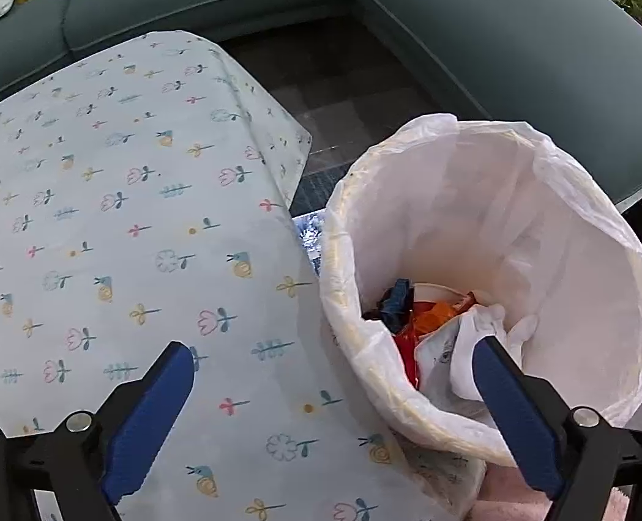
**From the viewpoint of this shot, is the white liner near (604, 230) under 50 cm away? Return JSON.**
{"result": true}

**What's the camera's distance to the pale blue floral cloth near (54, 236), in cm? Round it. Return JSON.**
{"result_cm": 24}

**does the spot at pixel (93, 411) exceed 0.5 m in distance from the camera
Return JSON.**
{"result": false}

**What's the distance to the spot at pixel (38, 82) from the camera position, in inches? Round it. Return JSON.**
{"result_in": 13}

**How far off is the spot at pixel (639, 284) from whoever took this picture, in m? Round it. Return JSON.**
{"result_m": 0.21}

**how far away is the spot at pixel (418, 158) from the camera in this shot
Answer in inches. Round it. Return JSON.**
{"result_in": 11}

